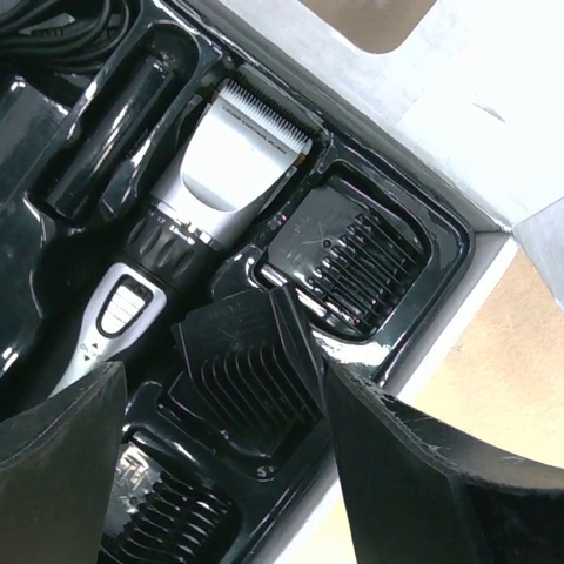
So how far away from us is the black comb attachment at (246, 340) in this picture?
18.4cm
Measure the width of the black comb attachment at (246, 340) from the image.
4.6cm
